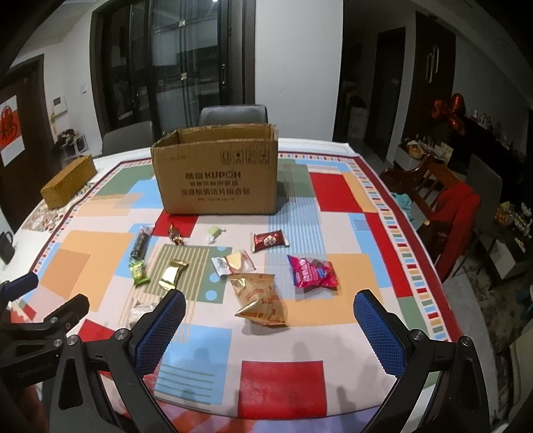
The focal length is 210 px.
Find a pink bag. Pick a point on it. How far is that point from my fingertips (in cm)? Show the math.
Where the fingertips would meet: at (271, 286), depth: about 12.9 cm
Pink bag: at (313, 272), depth: about 27.6 cm
Ahead = object depth - fingertip depth = 27.6 - 12.9 = 14.7 cm
Right of the fingertips: about 6.0 cm
Down from the fingertips: about 2.3 cm
Total distance = sqrt(ahead^2 + right^2 + down^2) = sqrt(14.7^2 + 6.0^2 + 2.3^2) = 16.0 cm
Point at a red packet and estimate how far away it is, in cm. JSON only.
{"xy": [269, 240], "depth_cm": 33.9}
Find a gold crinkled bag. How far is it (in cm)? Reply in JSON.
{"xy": [260, 296], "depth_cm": 23.9}
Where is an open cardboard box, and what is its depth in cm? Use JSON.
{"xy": [217, 173], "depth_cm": 34.5}
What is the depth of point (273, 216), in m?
0.411
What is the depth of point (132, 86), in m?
1.214
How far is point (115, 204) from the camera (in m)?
0.449
